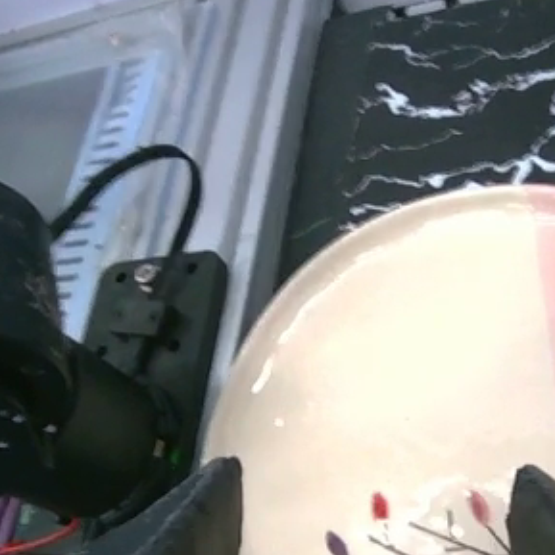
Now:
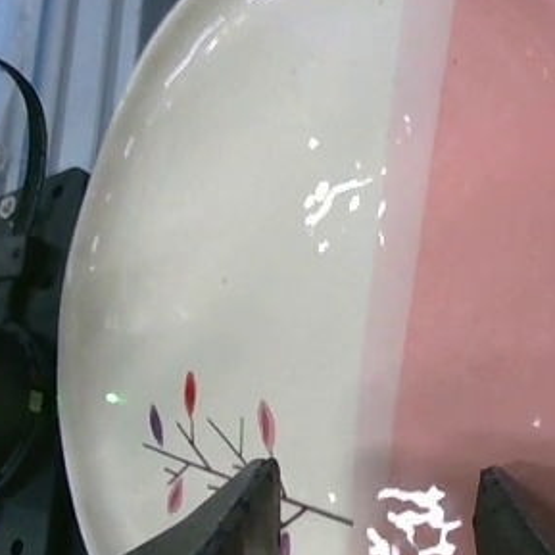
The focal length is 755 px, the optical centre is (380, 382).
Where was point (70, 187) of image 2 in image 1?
[204, 267]
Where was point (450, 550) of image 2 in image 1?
out of view
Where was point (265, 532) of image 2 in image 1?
on the gripper
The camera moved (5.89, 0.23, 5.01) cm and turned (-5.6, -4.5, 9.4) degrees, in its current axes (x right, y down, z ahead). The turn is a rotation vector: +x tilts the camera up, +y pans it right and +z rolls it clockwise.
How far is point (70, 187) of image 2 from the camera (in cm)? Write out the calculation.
Same point in image 1: (204, 267)
Lens distortion: small
Corrected for the turn = (204, 267) rotated by (5.6, 4.5, -9.4) degrees = (240, 219)
Parallax in x = 240 - 70 = 170 px
Pixels from centre = 240 - 380 = -140 px
Depth = (focal length · move right - pixels from centre · move ahead) / parallax = (755 · 5.89 - (-140) · 5.01) / 170 = (4446.95 - (-701.4)) / 170 = 5148.35 / 170 = 30.3 cm
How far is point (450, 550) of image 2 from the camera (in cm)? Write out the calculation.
Same point in image 1: out of view, so can't triangulate
Depth by eye ≈ 16.2 cm
